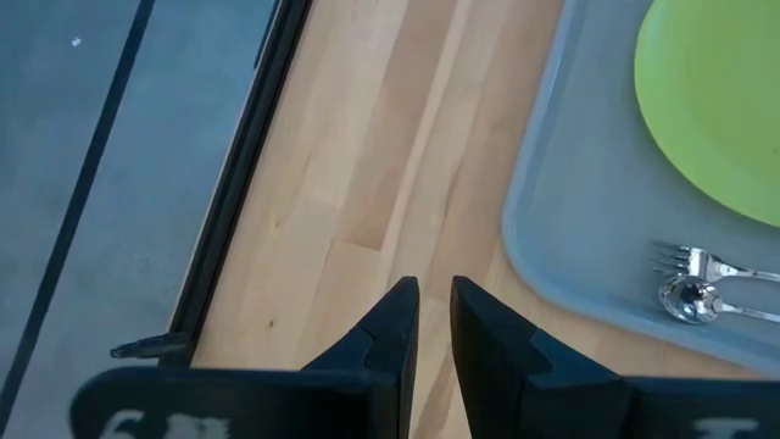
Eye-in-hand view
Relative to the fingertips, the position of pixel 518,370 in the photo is lower.
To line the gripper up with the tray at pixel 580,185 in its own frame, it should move 142 mm right and 26 mm down.
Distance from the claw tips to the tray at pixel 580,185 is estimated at 260 mm.
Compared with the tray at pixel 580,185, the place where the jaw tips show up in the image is lower.
